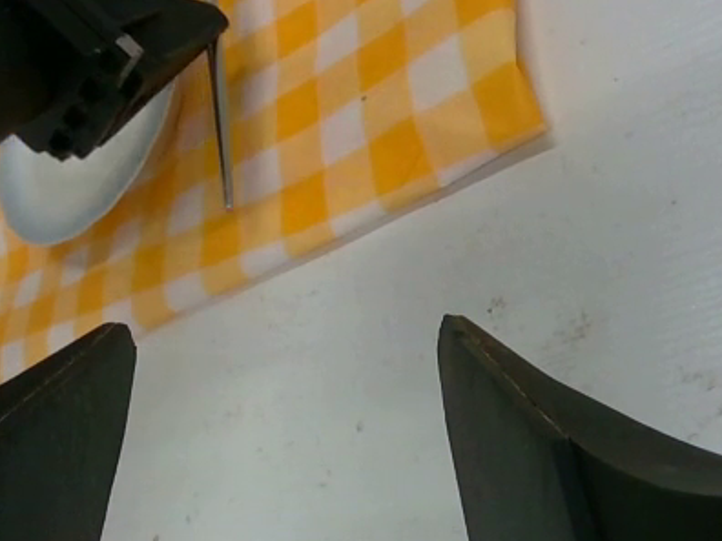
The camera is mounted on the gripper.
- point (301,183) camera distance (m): 0.321
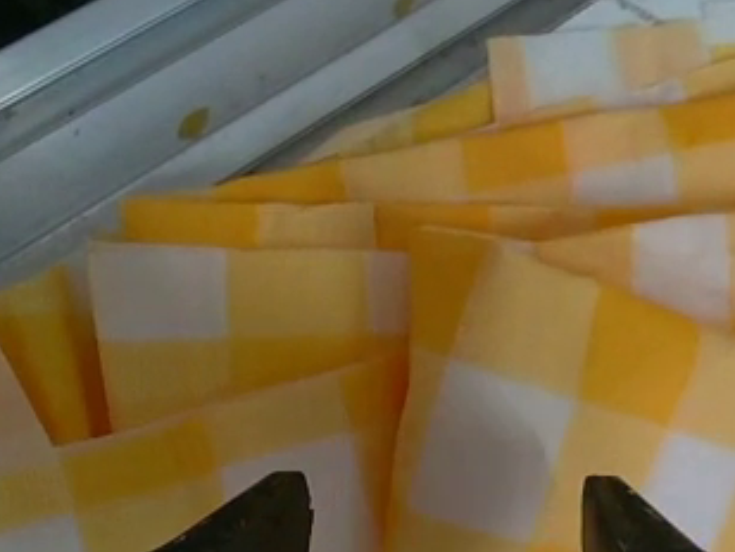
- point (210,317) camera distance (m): 0.168
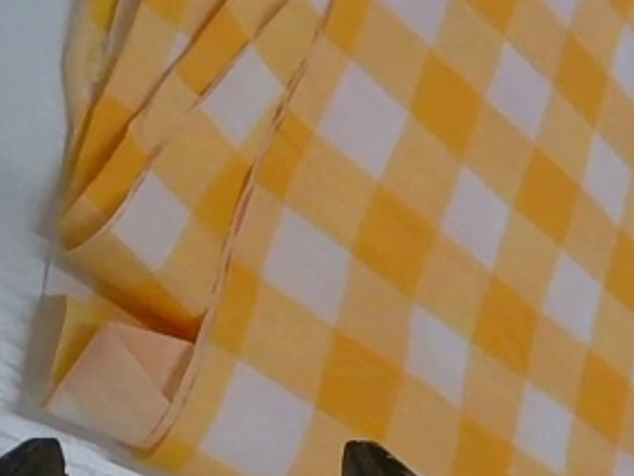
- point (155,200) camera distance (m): 0.211
